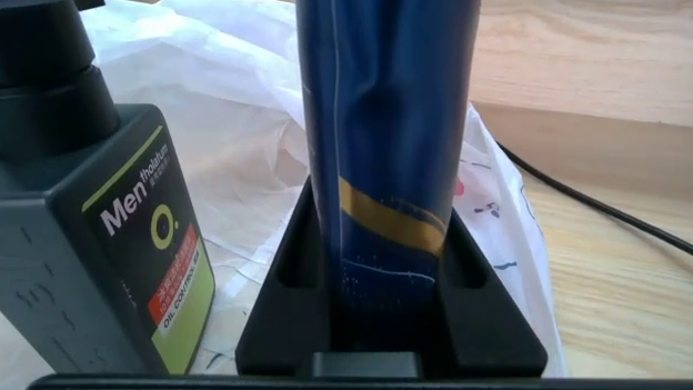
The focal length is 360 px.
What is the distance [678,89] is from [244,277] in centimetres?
38.6

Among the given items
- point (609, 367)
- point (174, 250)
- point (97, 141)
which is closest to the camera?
point (97, 141)

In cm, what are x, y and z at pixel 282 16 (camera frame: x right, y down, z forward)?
(-3.8, -10.8, 21.7)

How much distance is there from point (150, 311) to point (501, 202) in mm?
144

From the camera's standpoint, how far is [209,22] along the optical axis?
0.193 m

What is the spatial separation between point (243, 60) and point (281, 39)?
0.095 ft

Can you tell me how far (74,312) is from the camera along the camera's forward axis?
3.85 inches

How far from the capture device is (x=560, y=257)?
20.0 centimetres

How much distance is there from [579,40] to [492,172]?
23.5 centimetres

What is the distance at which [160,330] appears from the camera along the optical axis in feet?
0.399

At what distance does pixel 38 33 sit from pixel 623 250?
0.869 ft

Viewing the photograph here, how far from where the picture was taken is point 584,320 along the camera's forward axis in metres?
0.169

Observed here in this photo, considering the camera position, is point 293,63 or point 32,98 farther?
point 293,63

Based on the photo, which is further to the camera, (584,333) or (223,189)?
(223,189)

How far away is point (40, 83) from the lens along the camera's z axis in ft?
0.270

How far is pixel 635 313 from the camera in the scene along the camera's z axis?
0.562 ft

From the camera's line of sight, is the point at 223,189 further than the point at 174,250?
Yes

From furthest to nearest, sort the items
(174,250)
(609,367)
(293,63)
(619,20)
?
(619,20), (293,63), (609,367), (174,250)

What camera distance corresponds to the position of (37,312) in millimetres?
98

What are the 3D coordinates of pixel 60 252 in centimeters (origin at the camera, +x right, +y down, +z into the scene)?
(-6.8, 1.4, 8.5)

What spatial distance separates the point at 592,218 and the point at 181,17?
26.3 centimetres

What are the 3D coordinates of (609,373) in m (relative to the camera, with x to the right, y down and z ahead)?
(0.109, 0.074, 0.151)

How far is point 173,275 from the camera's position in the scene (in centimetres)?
13.1
